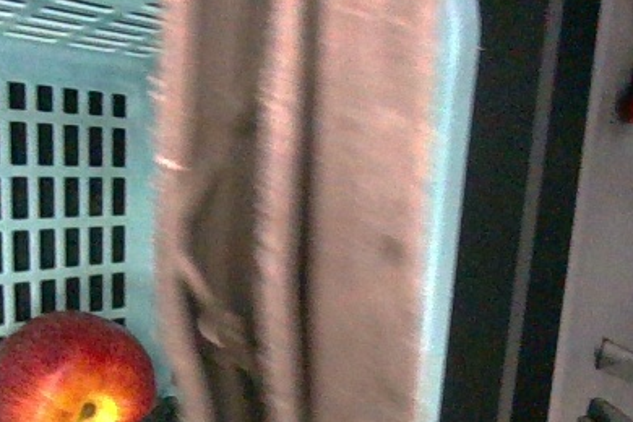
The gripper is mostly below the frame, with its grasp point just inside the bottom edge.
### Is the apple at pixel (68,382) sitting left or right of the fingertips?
left

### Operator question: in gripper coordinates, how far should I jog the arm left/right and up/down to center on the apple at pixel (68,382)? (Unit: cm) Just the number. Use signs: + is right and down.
(-12.6, 12.2)

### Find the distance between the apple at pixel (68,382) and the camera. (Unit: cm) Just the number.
29.9

